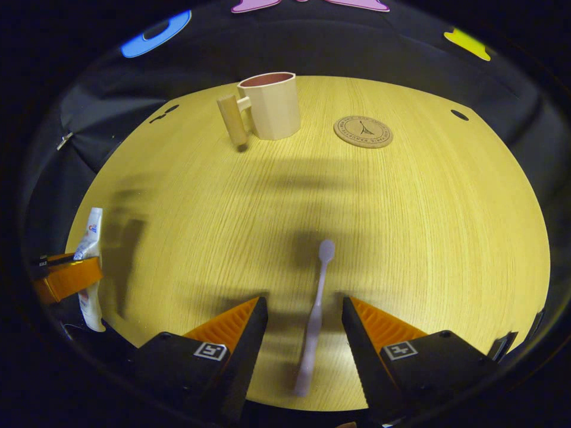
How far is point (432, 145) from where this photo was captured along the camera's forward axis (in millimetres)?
230

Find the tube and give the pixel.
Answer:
[92,308]

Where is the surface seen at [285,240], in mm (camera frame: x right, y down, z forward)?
(0, 30, 187)

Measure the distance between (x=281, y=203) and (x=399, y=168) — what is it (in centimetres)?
16.4

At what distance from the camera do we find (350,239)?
0.583 feet

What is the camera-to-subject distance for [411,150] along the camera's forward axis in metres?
0.229

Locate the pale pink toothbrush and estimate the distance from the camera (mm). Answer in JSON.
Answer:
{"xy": [316, 309], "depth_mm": 145}

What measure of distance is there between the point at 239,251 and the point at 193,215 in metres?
0.086

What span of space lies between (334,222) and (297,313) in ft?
0.353

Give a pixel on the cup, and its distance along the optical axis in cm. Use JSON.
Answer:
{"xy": [271, 107], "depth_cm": 21.6}

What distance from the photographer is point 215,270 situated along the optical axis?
18.1cm

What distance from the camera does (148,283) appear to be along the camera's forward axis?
0.596 feet

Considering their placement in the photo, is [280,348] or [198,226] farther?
[198,226]

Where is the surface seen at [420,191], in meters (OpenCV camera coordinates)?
(0.165, -0.034, 0.193)

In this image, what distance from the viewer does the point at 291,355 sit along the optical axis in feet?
0.418

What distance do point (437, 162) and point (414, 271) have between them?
19.6cm

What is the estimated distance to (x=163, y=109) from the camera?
0.482 m

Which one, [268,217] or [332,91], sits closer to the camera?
[268,217]

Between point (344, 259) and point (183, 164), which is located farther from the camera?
point (183, 164)

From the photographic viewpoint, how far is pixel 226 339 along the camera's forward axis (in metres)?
0.081
